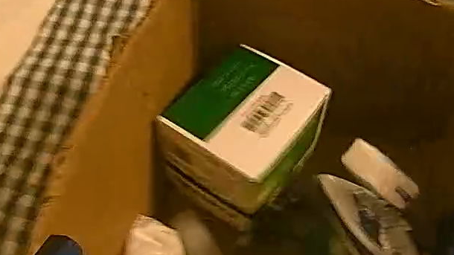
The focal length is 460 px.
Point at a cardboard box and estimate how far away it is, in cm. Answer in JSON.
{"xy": [245, 125], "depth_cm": 27.8}
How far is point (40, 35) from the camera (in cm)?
41.4
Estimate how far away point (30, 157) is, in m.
0.330
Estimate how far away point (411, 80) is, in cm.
31.3
